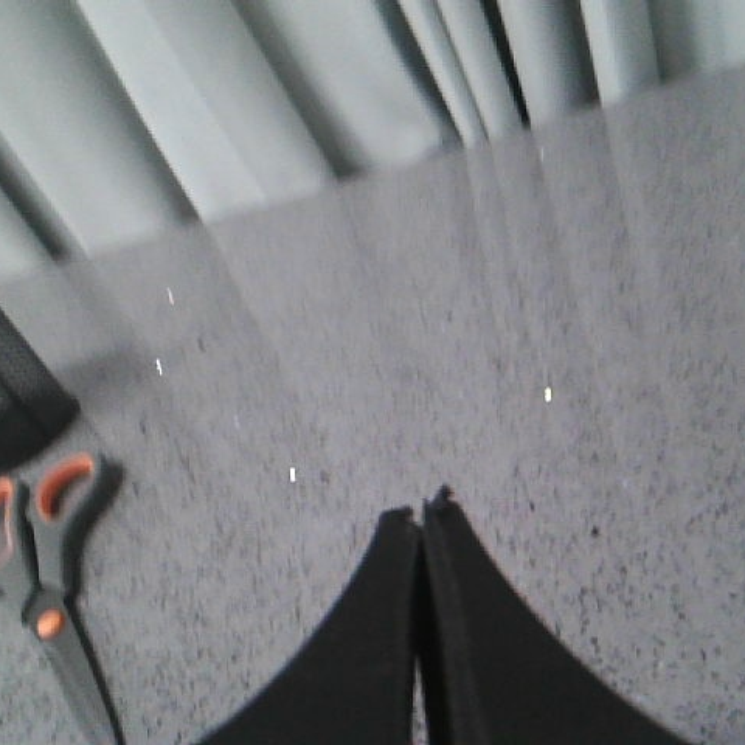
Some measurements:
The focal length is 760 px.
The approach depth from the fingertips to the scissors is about 19 cm.
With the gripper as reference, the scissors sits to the left.
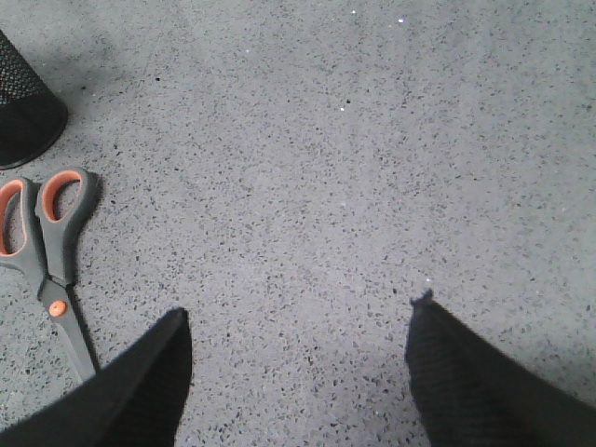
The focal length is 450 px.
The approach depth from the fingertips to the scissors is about 18 cm.
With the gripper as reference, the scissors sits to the left.
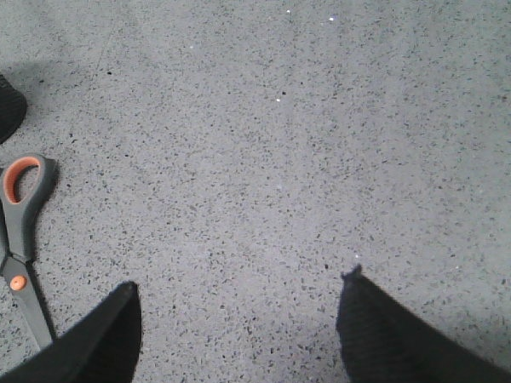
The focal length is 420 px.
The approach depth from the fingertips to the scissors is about 17 cm.
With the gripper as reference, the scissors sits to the left.
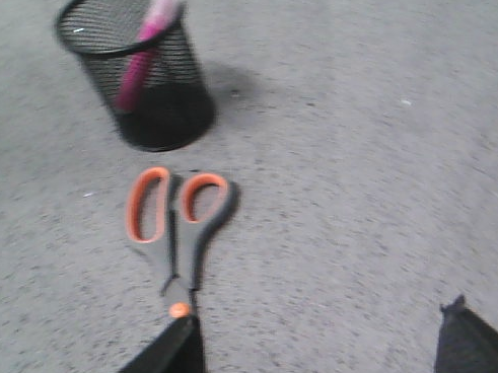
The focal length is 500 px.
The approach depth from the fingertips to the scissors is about 21 cm.
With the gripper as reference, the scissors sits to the left.
